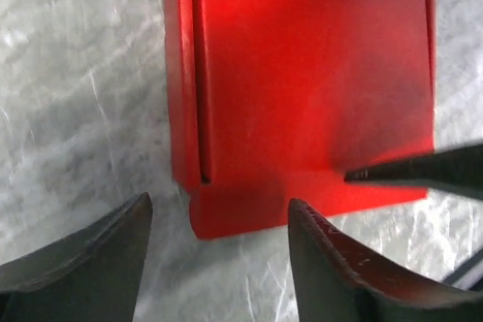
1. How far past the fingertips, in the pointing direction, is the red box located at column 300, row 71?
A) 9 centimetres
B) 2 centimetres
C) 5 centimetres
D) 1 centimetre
C
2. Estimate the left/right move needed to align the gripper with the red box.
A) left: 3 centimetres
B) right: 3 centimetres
B
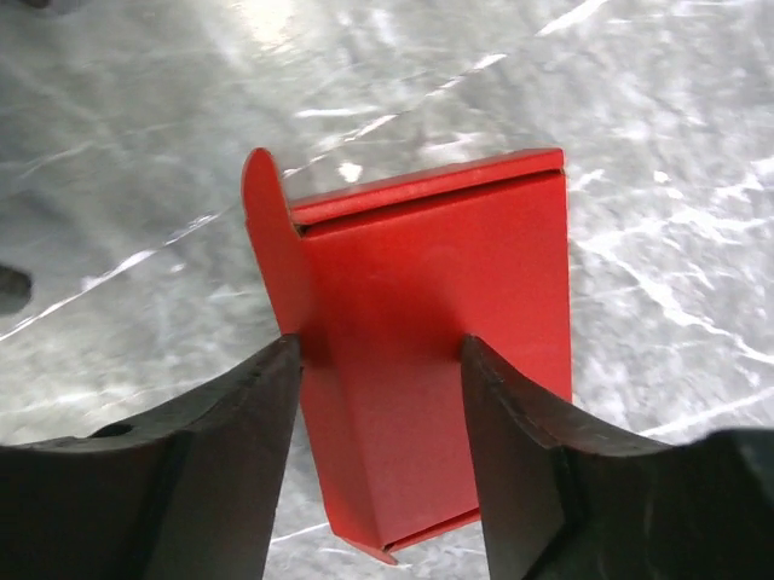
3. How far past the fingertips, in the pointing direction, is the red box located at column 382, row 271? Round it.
1 centimetre.
